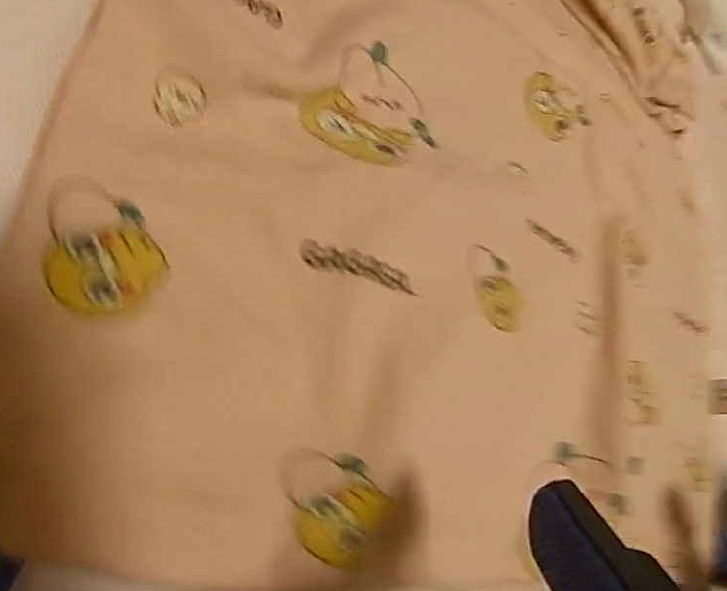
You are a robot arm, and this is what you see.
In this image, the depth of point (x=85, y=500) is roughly 9.4 cm.
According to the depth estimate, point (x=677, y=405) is 27.2 cm from the camera.
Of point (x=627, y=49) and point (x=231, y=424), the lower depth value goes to point (x=231, y=424).
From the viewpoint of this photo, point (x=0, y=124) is 10.0 cm away.
